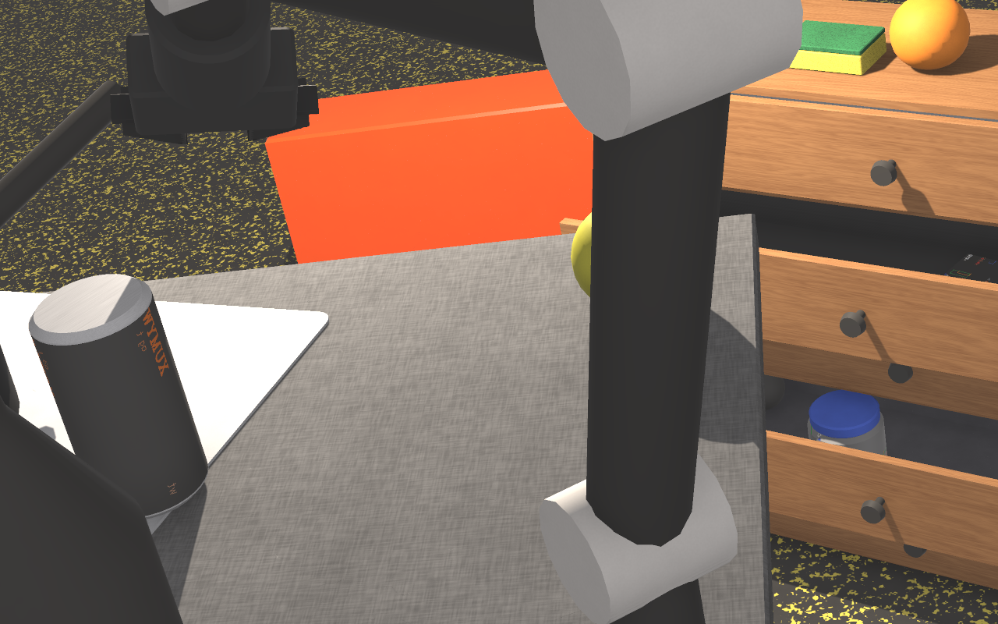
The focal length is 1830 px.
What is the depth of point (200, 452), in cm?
100.6
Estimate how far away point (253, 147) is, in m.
3.640
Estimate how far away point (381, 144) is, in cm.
253.2
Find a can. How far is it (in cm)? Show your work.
Location: (120, 388)
Edges: (78, 280), (165, 512)
Size in pixels = sqrt((165 - 78)^2 + (512 - 280)^2) = 248 px
Physical size: about 13.3 cm
Distance from the camera = focal length * physical size / size in pixels = 1830 * 13.3 / 248 = 98.1 cm
